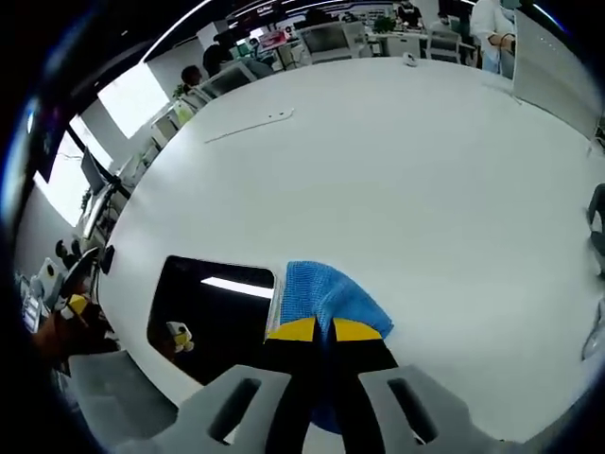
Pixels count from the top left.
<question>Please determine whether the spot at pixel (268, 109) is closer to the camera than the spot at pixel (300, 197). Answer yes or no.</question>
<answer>No.</answer>
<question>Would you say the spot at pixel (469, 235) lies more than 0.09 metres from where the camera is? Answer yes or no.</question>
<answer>Yes.</answer>
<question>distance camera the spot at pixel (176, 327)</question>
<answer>~0.202 metres.</answer>
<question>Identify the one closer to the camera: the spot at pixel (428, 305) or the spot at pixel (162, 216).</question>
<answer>The spot at pixel (428, 305).</answer>
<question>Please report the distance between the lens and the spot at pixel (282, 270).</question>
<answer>~0.209 metres.</answer>
